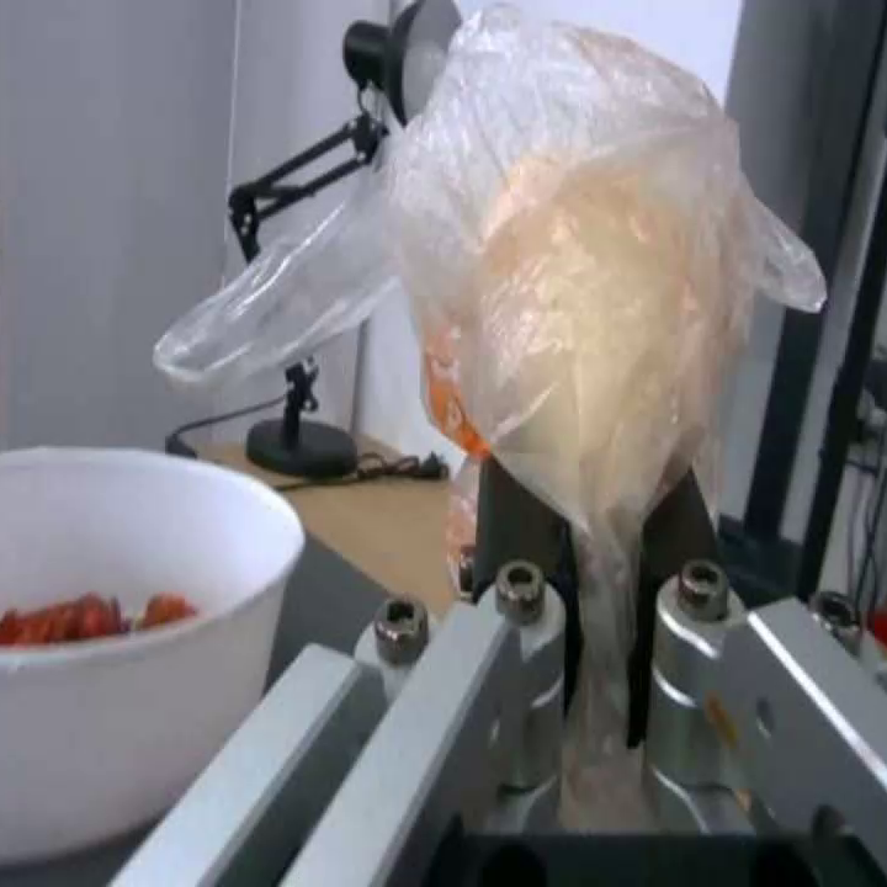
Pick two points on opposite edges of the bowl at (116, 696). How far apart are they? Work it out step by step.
True size: about 22.3 cm
Edges: (116, 451), (116, 834)
Size in pixels = 834 - 451 = 383 px
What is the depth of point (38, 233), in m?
0.870
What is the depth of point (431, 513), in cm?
75.9
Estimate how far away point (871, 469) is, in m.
1.669
